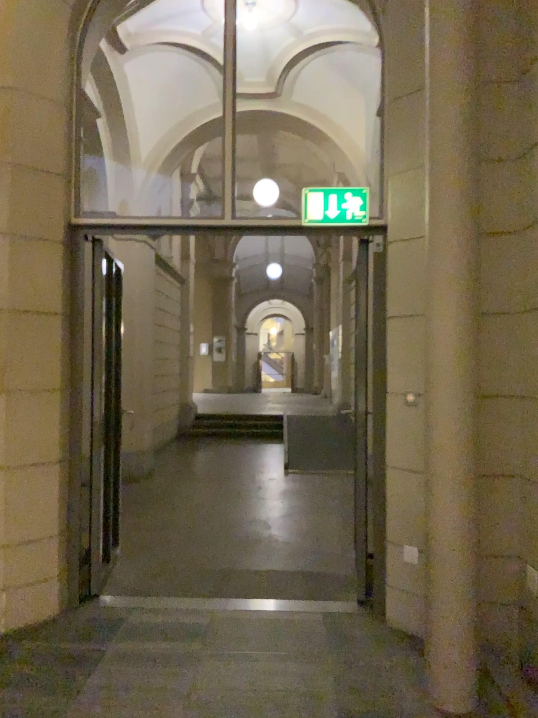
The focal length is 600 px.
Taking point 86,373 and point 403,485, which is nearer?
point 403,485

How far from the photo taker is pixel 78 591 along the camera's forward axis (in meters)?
3.35

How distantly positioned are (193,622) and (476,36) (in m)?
3.01

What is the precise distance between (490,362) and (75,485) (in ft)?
7.68

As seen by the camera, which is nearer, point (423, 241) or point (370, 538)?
point (423, 241)

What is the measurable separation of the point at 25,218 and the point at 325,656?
2.62 m

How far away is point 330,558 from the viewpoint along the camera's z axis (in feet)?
13.4

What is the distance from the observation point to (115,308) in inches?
155

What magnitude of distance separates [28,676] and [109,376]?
1.83 metres

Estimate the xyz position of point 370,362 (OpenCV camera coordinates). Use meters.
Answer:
(0.59, 0.06, 3.45)

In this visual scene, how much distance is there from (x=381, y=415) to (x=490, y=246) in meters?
1.11

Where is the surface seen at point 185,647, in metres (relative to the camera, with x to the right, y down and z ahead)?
(-0.39, 1.39, 2.81)

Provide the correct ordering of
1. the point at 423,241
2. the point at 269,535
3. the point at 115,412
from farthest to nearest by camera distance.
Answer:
the point at 269,535
the point at 115,412
the point at 423,241

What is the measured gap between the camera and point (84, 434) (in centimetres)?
351

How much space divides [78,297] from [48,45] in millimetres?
1352

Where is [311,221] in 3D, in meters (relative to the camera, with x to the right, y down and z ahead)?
(0.24, -0.72, 3.33)

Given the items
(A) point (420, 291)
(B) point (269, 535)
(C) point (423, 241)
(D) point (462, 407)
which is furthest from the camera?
(B) point (269, 535)

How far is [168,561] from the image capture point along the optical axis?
3959 millimetres

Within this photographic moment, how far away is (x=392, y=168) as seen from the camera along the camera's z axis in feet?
11.0

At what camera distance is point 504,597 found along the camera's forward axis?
2.94 metres

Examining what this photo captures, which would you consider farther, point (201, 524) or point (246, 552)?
point (201, 524)

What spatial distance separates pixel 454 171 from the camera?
2.40 metres

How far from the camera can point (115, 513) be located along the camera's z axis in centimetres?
398
